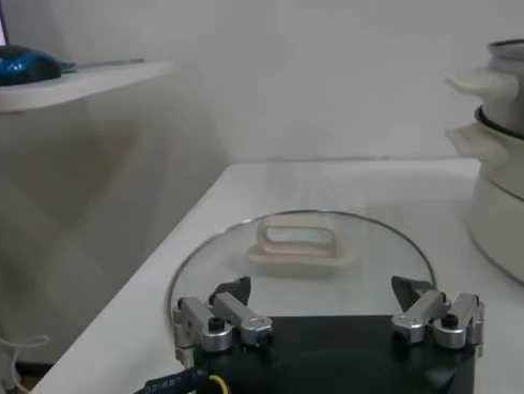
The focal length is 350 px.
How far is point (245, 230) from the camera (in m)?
0.479
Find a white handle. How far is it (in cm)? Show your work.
Position in the image: (491, 85)
Endpoints: (451, 76), (517, 92)
Size in the image = √((517 − 451)² + (92 − 76)²) = 68 px
True size ≈ 6.6 cm
Distance = focal length × true size ÷ size in the image = 350 × 6.6 ÷ 68 = 34.0 cm
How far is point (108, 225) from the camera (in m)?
0.844
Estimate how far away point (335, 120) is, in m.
0.680
